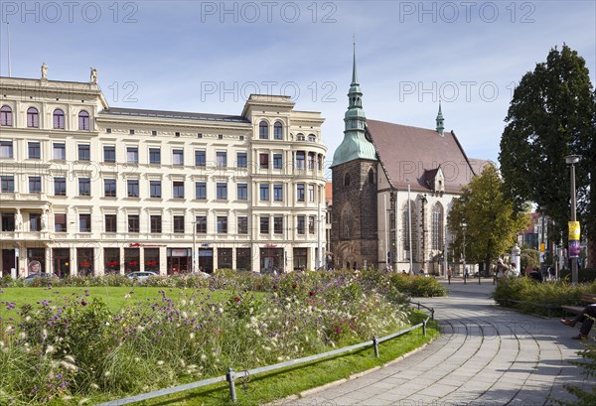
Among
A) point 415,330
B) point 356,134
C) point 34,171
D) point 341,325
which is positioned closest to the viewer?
point 341,325

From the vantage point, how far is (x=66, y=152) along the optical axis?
44.6m

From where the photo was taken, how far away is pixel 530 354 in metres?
10.7

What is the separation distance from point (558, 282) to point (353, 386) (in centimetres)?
1395

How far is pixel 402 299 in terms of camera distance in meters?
17.4

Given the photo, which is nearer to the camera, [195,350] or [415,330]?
[195,350]

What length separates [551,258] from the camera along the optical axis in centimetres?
5456

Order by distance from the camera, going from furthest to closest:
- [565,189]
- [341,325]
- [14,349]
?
[565,189] → [341,325] → [14,349]

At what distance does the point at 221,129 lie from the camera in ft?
160

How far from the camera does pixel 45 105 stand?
144 ft

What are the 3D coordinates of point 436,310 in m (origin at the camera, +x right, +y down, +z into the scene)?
(5.68, 4.40, 20.30)

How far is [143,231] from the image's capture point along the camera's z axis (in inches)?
1818

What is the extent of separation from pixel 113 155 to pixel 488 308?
1447 inches

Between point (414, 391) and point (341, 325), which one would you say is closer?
point (414, 391)

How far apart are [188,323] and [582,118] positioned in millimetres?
31174

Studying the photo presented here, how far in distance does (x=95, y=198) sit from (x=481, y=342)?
133 ft

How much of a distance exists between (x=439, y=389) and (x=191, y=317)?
438 centimetres

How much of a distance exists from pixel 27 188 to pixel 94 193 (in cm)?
544

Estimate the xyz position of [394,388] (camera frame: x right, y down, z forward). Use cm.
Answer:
(162, 311, 830)

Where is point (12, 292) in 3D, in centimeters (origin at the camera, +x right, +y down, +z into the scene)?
(-1162, 364, 2016)

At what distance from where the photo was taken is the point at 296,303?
11250 mm

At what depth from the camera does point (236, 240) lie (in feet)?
160

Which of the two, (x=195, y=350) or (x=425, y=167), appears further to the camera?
(x=425, y=167)
